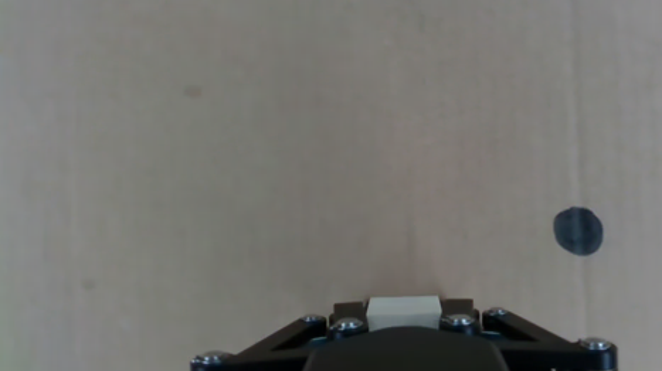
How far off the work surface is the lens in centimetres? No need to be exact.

The camera is at 28 centimeters.

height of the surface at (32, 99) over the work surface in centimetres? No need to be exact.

It's 0 centimeters up.

